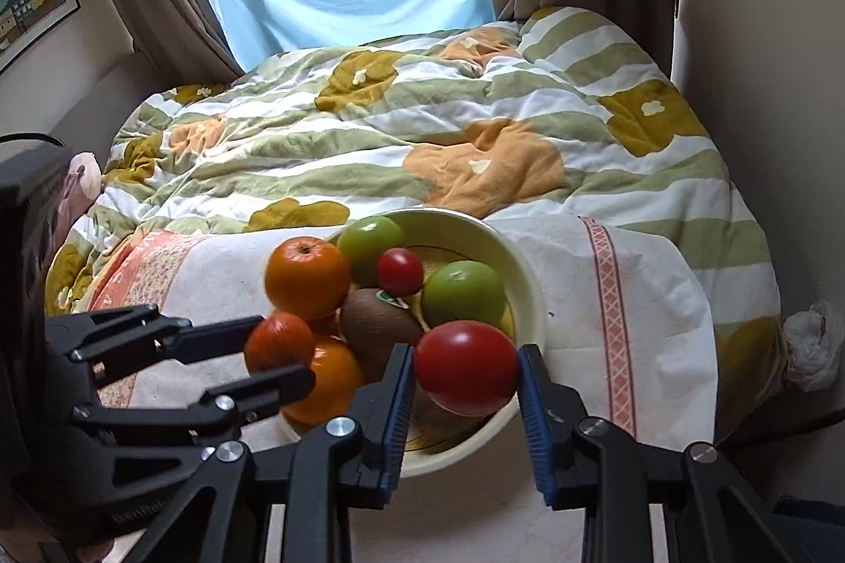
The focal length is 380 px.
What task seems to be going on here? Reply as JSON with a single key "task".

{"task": "picking up or placing fruit and vegetables at a bowl with grippers"}

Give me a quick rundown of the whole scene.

Two black grippers are working over a pale bowl of produce that sits on a white cloth with red patterned bands. The front gripper has a shiny red, tomato-like item between its jaws, and the one on the left has a smaller orange-red item at its tips. Behind the bowl is a bed with a green and white striped, floral cover, with curtains and a bright blue area at the far end.

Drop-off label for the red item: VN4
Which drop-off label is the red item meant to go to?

VN4

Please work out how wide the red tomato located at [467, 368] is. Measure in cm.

3.1 centimetres.

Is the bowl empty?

No, there are several pieces of produce in it.

